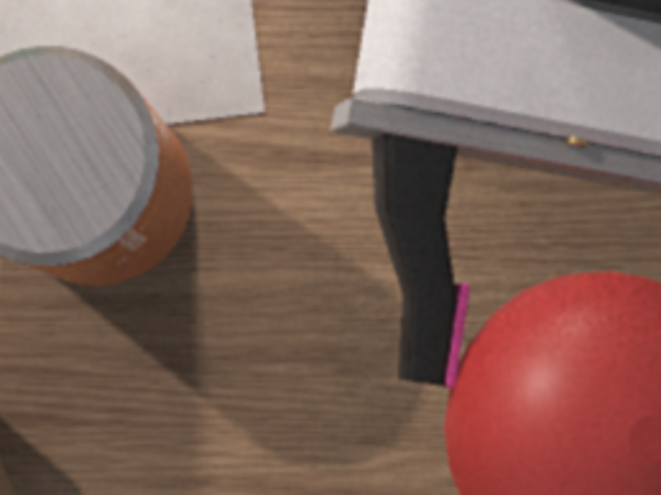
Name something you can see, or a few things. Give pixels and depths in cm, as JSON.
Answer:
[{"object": "can", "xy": [65, 167], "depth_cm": 60.5}]

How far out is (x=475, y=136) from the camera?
376 millimetres

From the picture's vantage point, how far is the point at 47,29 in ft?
2.367

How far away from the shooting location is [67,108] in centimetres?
60.6

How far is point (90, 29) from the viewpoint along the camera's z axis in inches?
28.37

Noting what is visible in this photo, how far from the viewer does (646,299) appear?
367mm

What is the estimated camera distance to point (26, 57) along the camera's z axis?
1.996 ft

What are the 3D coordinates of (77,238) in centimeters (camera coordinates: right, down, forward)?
(-8.3, -0.3, 60.3)

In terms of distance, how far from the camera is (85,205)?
23.76 inches

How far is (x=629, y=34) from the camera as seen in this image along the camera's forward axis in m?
0.378
